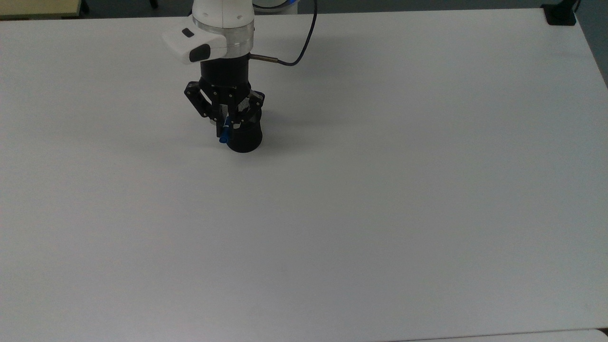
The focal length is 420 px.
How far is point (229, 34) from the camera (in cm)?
58.9
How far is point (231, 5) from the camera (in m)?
0.563
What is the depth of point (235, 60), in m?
0.631
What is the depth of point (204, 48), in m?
0.585
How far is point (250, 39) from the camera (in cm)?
61.9
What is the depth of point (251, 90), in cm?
70.0
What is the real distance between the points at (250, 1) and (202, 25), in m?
0.074
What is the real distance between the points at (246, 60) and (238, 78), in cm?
2.9
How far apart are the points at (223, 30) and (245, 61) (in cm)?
7.1
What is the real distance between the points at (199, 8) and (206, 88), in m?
0.145
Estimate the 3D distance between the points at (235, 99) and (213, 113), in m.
0.053
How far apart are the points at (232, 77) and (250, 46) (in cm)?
5.4
